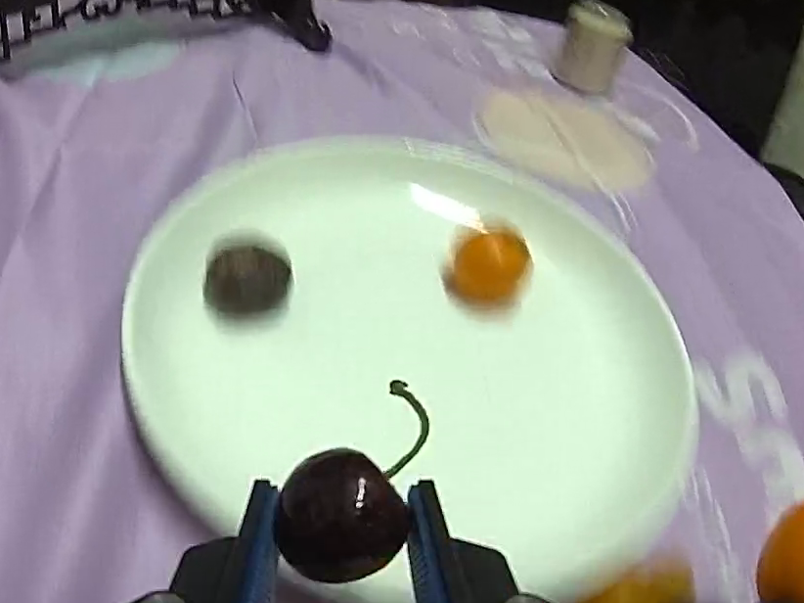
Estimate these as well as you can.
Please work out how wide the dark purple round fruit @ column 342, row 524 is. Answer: 2.4 cm
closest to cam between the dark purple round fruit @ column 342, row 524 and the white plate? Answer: the dark purple round fruit
